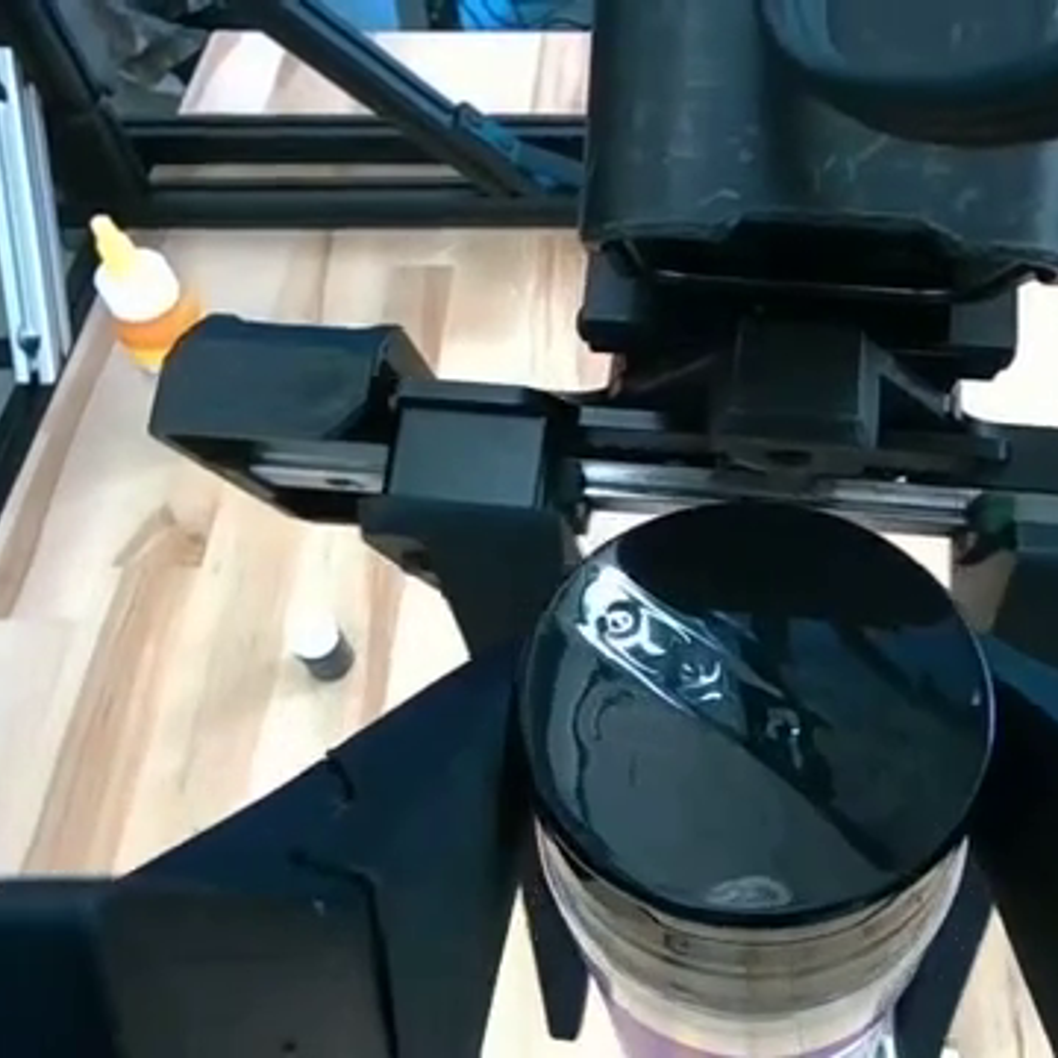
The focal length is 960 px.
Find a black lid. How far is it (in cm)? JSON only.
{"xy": [756, 709], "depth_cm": 8.6}
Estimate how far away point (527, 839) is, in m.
0.10
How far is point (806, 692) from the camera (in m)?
0.09
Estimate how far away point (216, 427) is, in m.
0.13
